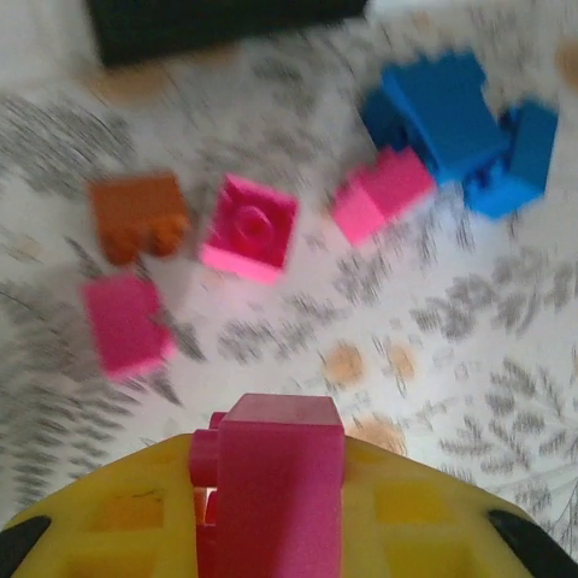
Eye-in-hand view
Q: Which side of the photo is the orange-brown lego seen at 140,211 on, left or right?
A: Left.
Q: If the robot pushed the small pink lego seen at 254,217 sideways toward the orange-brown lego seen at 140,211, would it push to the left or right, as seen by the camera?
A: Left.
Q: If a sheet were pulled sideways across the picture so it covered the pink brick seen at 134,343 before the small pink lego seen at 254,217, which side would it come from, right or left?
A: Left.
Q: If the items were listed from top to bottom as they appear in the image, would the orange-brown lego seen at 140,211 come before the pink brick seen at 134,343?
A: Yes.
